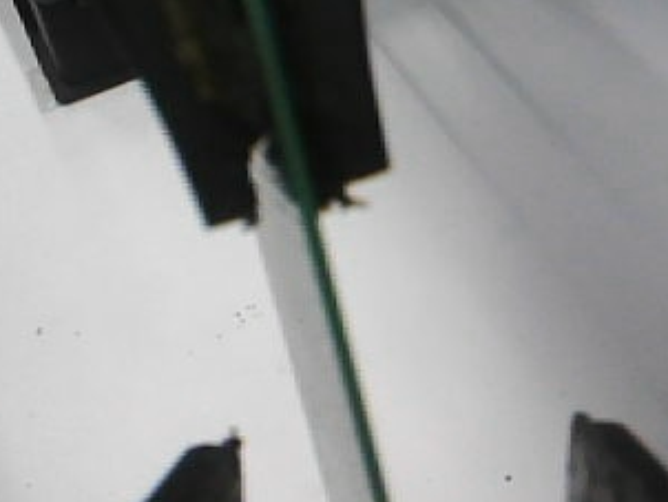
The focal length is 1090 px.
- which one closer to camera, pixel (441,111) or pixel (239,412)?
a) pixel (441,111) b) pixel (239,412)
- b)
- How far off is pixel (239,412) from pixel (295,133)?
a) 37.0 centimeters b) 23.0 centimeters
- b)
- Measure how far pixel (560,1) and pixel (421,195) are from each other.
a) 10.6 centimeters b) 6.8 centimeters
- a)
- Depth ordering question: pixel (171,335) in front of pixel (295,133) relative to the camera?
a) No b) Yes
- a)
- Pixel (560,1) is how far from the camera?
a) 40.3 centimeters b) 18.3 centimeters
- a)
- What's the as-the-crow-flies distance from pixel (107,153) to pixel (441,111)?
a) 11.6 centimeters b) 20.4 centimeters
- a)
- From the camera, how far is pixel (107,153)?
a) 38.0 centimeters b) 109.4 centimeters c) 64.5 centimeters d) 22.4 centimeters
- a)
